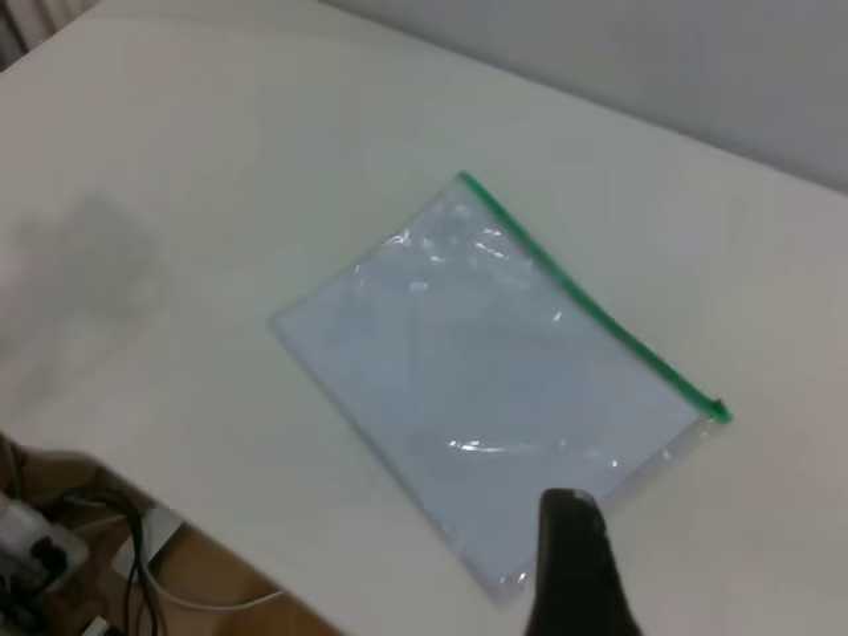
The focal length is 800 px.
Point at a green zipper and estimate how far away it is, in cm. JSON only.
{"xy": [713, 407], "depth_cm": 62.8}
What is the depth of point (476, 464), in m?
0.62
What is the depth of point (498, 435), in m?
0.63
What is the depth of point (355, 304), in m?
0.71
